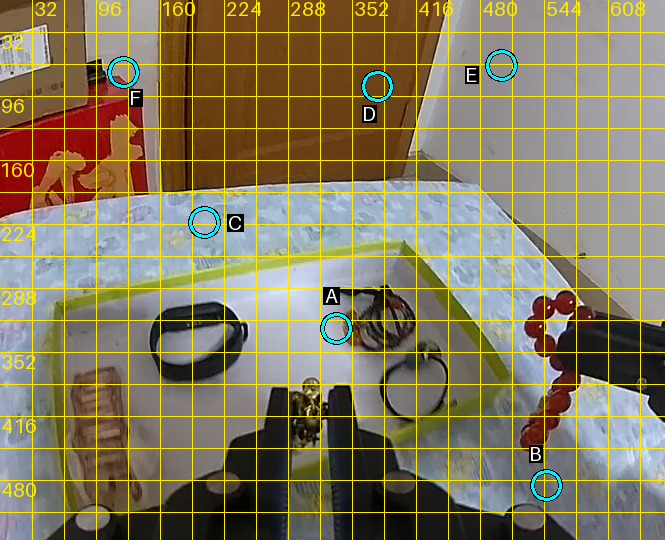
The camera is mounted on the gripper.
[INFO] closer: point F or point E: point F
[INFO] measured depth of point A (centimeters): 31.1
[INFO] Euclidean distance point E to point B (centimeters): 131.5
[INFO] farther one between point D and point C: point D
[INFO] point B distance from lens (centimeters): 23.8
